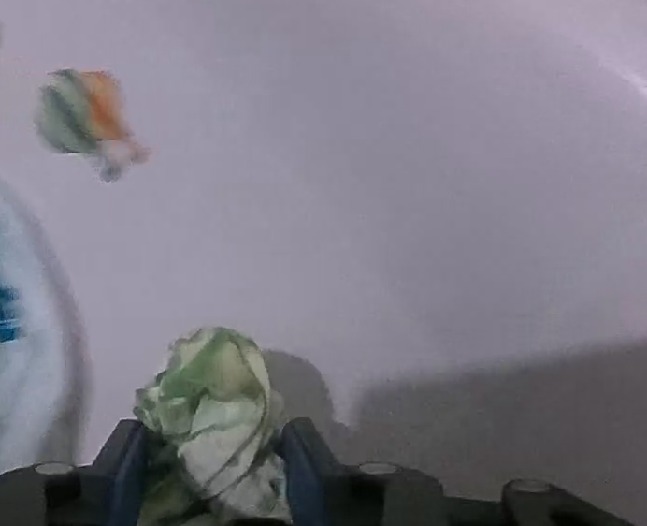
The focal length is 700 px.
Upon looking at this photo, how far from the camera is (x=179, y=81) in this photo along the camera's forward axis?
193 millimetres

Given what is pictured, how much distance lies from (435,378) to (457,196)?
45 mm

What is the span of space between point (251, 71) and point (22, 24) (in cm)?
10.0

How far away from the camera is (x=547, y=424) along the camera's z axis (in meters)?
0.16

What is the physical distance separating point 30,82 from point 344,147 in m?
0.12

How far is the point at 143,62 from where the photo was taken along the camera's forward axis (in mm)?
198

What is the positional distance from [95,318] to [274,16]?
11.8 cm

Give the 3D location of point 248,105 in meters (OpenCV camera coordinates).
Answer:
(-0.020, -0.042, 0.184)

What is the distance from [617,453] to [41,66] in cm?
21.1

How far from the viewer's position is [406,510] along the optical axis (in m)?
0.09

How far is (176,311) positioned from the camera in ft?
0.69

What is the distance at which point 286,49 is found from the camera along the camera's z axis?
0.570ft

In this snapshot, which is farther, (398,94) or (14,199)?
(14,199)

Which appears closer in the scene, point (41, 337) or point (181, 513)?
point (181, 513)

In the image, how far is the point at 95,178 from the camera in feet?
0.71

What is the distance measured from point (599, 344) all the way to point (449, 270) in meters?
0.04

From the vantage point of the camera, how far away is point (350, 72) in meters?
0.17

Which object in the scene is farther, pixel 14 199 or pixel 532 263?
pixel 14 199

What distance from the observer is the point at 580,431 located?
0.15 m

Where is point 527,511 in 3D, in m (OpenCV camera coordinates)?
(0.028, 0.032, 0.086)

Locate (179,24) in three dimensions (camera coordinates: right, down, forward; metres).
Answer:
(-0.040, -0.069, 0.189)
